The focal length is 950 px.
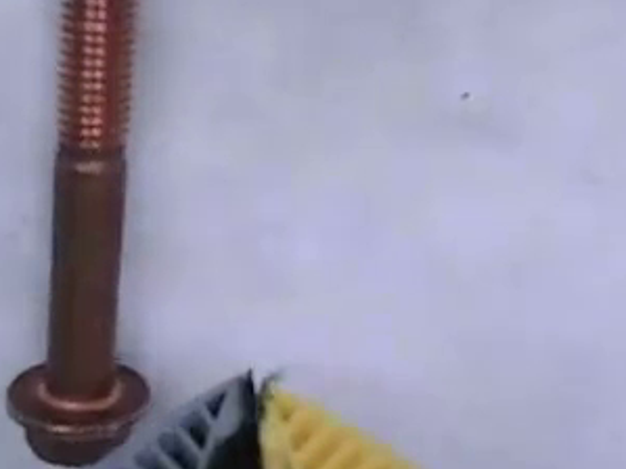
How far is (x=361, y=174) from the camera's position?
13.8cm

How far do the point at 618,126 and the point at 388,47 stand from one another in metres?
0.036

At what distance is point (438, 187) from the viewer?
0.140 metres

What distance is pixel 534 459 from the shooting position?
163mm

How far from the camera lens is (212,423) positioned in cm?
11.6

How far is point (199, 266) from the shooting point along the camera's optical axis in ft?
0.467

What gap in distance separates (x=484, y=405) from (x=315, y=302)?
0.035 metres

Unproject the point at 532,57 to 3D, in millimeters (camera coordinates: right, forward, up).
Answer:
(30, 132, 24)

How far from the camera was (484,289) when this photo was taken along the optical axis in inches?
5.81

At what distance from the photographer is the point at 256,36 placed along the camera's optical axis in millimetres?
128

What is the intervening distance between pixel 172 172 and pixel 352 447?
47 millimetres

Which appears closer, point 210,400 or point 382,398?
point 210,400

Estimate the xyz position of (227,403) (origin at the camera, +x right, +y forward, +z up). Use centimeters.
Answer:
(-1.1, 12.1, -2.2)

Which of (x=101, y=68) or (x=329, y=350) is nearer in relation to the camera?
(x=101, y=68)

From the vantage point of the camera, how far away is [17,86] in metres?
0.129

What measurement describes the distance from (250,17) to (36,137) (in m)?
0.034

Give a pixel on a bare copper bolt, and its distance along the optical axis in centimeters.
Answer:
(88, 187), 12.7 centimeters
